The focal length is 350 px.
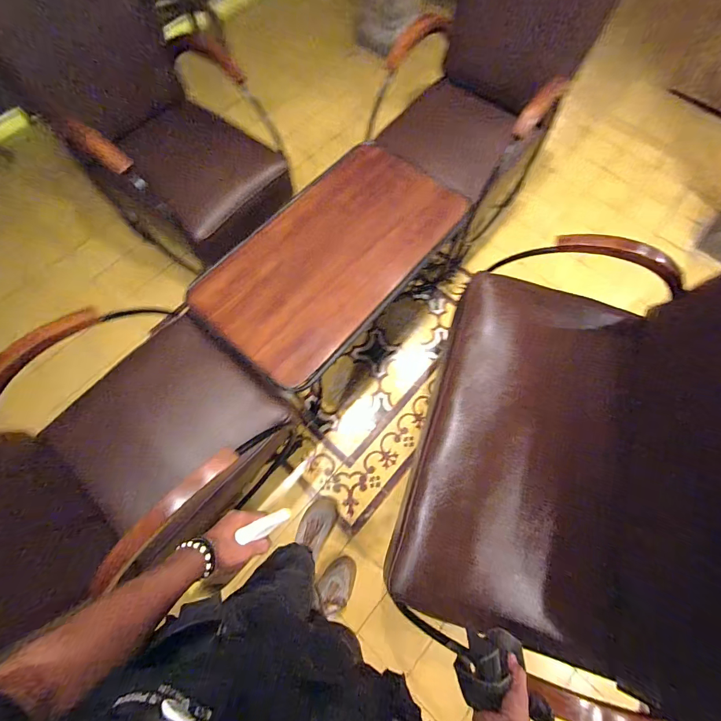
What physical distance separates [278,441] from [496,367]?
70.6cm

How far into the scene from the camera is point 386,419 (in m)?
1.408

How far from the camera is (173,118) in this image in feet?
3.787

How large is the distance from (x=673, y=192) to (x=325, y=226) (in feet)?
6.755

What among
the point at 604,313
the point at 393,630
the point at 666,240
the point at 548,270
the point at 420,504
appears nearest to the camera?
the point at 420,504

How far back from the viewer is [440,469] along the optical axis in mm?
958

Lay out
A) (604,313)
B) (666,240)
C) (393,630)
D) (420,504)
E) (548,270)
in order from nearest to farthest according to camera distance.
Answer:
(420,504) → (604,313) → (393,630) → (548,270) → (666,240)

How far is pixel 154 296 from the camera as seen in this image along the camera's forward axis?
1.795 m

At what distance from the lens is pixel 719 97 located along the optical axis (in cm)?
185.3

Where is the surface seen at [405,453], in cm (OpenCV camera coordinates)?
(17.4, 36.0, 135.4)

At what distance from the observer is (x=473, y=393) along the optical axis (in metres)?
1.033

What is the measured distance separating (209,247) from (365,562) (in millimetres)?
1283

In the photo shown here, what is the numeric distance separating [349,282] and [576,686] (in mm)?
1515

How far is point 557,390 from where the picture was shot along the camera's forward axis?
42.89 inches

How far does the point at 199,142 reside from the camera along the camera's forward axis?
1.211 m

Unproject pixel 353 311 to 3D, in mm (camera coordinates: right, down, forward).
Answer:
(-19, -144, 1019)

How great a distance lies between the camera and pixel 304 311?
103.6 cm

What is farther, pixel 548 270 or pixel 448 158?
pixel 548 270

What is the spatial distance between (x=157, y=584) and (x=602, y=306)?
1.239 m

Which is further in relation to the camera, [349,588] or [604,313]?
[349,588]

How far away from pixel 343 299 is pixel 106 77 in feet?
3.194

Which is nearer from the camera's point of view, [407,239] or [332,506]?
[407,239]

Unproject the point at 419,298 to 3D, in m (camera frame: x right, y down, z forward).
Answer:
(0.263, -0.275, 1.562)
